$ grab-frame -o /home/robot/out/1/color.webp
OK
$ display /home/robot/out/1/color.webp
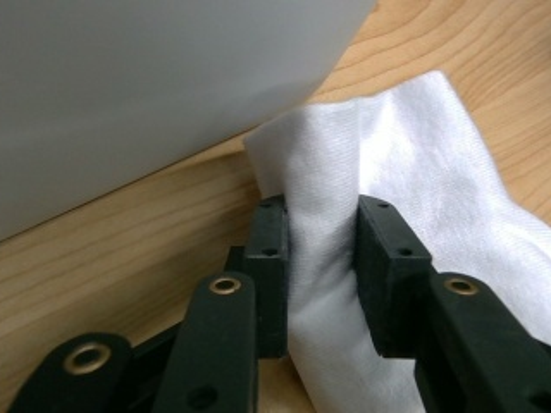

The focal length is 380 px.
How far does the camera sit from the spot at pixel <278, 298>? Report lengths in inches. 3.1 inches
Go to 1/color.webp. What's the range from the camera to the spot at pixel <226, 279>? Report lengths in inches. 2.9 inches
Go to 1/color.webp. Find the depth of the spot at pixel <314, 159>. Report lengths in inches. 3.7 inches
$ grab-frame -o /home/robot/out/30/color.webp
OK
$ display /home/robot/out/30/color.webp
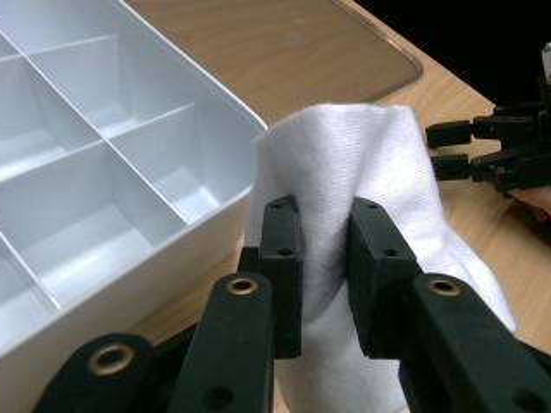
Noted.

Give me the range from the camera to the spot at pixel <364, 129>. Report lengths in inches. 4.2 inches
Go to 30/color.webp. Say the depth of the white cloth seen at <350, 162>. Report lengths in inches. 4.0 inches
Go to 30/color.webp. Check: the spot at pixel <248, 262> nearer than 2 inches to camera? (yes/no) no
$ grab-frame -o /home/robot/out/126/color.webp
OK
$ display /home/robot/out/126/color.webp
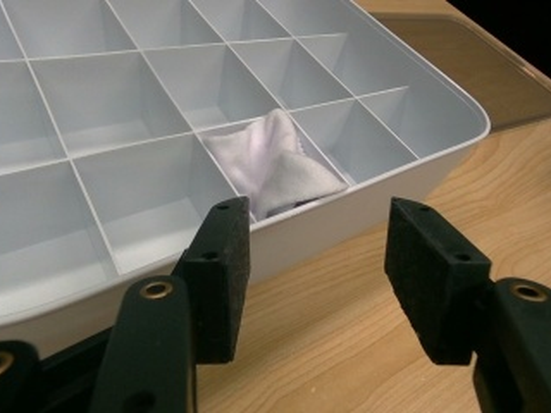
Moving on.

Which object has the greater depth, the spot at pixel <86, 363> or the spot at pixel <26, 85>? the spot at pixel <26, 85>
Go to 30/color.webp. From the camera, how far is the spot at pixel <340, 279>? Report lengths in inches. 4.2 inches
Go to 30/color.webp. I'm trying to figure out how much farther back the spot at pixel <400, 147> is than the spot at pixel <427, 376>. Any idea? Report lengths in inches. 2.4 inches
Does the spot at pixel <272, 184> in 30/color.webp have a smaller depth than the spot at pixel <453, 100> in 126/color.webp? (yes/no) yes
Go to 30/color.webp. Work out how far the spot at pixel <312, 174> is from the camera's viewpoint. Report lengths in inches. 4.0 inches
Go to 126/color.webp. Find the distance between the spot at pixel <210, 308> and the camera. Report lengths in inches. 3.0 inches
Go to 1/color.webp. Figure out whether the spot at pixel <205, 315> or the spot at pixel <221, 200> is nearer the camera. the spot at pixel <205, 315>
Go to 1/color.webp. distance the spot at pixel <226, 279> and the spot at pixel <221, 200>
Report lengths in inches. 3.5 inches
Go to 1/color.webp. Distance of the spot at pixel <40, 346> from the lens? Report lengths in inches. 4.2 inches
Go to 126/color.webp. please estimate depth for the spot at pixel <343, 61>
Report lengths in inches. 13.5 inches
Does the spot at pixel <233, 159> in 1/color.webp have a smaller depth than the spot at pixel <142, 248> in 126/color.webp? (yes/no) yes
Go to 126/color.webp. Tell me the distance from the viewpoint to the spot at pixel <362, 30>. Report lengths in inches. 12.6 inches
